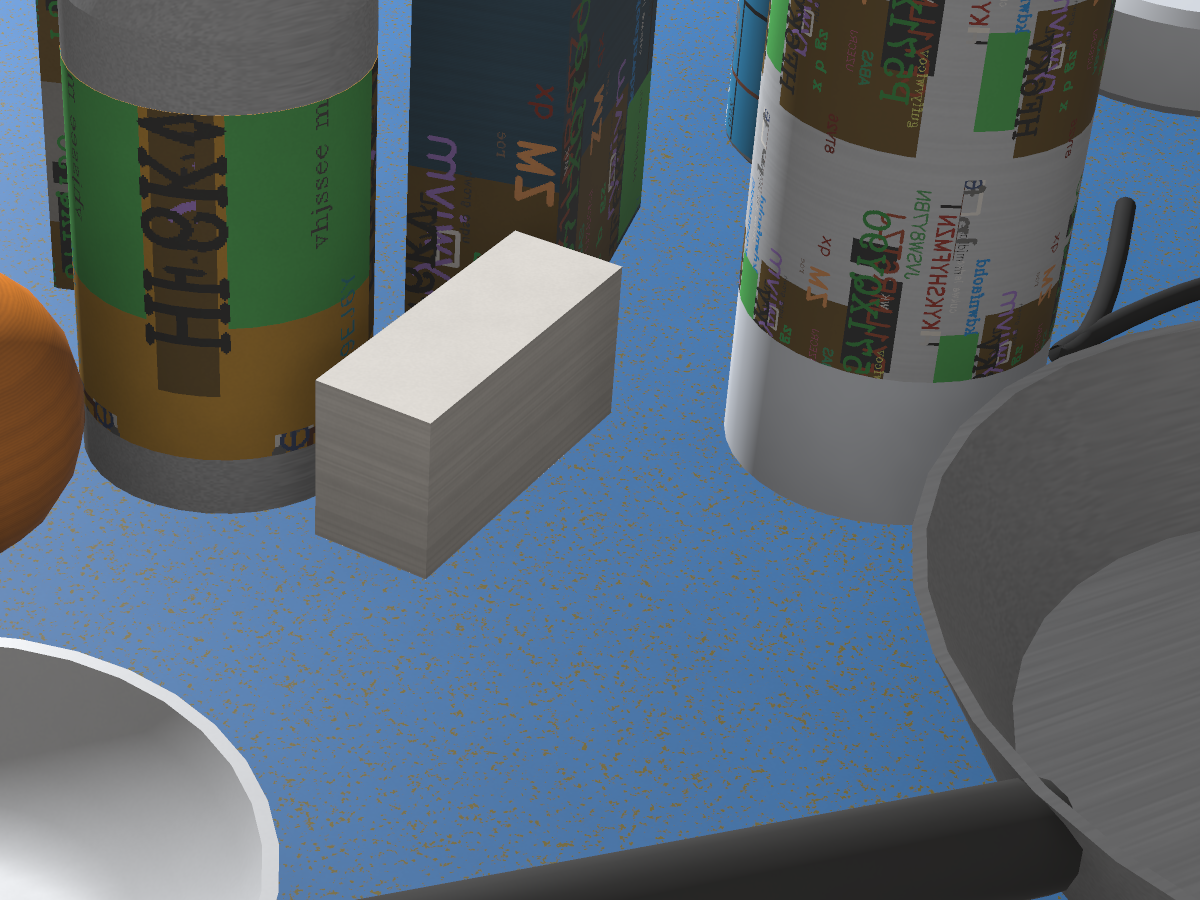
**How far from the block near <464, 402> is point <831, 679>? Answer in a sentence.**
It's about 10.1 cm.

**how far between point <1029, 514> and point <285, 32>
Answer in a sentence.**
It comes to 19.5 cm.

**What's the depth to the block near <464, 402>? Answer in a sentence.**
Its depth is about 55.5 cm.

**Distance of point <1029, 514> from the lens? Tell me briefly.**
About 56.3 cm.

